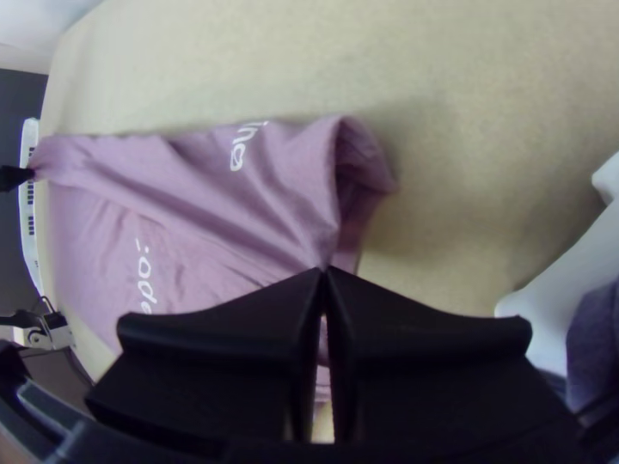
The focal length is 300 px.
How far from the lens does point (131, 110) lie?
235 mm

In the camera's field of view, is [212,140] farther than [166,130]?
No

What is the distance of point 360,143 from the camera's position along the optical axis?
12.7 centimetres

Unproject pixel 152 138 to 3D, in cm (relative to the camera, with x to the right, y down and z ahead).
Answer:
(-11.9, -6.6, 19.2)

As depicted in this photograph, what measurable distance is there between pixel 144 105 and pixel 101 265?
0.201 m

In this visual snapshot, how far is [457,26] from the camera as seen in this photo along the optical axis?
0.354 feet

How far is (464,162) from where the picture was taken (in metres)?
0.122

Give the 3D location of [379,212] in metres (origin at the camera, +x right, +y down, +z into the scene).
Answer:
(0.035, -0.009, 0.144)

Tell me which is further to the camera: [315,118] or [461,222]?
[315,118]

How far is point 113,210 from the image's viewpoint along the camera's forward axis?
0.816 feet

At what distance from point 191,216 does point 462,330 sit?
0.174 m

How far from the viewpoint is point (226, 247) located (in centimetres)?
16.9

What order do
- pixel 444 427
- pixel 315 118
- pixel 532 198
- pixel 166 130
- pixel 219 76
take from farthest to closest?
pixel 166 130
pixel 219 76
pixel 315 118
pixel 532 198
pixel 444 427

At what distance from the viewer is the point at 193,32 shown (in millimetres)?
186

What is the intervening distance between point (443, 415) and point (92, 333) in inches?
21.51

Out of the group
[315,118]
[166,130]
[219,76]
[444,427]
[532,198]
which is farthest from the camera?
[166,130]

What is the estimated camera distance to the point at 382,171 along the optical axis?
0.135 m

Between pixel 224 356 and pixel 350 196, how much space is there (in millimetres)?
114

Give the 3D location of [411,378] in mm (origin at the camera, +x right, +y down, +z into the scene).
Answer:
(15, 23, 39)

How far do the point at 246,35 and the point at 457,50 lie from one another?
13.6 centimetres

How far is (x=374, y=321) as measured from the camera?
2.12 inches

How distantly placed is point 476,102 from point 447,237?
6.7 cm

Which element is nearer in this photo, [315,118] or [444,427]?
[444,427]
